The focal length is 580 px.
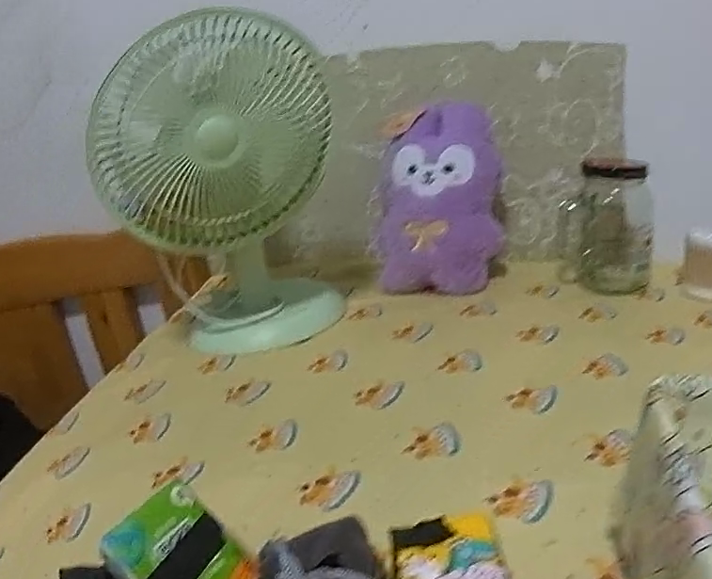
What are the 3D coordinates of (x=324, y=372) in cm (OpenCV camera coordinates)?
(-2.8, 7.0, 49.5)

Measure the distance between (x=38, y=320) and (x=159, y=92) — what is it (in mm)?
616

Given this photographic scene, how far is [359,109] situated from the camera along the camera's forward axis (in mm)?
699

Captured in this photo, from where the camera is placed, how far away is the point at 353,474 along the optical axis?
34.8 centimetres

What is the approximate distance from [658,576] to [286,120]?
1.428ft

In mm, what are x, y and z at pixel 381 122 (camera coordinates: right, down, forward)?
(25, -207, 699)

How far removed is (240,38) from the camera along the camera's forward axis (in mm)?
449

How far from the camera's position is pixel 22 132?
2.658 ft

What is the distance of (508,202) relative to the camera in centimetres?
69.4

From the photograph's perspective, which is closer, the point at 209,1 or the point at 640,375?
the point at 640,375

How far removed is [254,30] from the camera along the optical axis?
450 mm

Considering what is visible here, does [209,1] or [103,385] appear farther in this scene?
[209,1]

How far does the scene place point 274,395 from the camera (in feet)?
1.531

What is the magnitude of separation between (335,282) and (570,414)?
39.3cm

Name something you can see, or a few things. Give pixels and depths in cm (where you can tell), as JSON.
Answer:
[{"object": "cartoon tissue pack", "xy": [459, 575], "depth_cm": 22.5}, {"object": "fabric basket", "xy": [656, 538], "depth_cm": 16.7}, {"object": "glass jar", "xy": [614, 227]}, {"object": "small cup", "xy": [708, 265], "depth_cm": 53.4}, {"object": "grey drawstring pouch", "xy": [314, 558], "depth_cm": 22.4}, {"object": "purple plush", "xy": [440, 199], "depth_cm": 60.9}]

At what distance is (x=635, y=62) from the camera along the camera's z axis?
59.8cm

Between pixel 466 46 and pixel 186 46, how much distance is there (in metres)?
0.343
